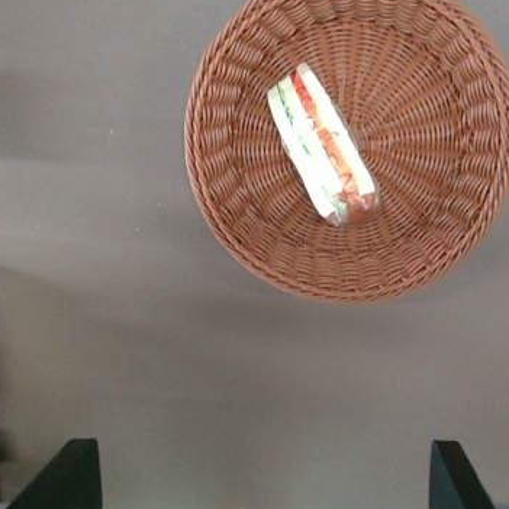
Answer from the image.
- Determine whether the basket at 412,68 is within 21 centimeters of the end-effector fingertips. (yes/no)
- No.
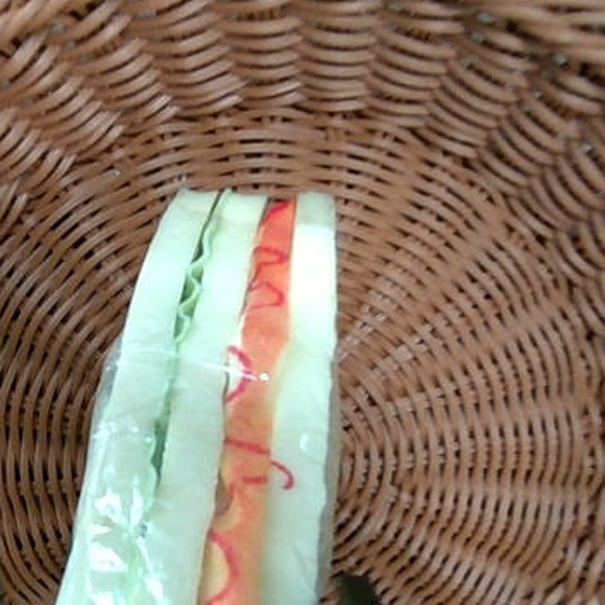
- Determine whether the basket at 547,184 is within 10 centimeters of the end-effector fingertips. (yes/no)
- No.
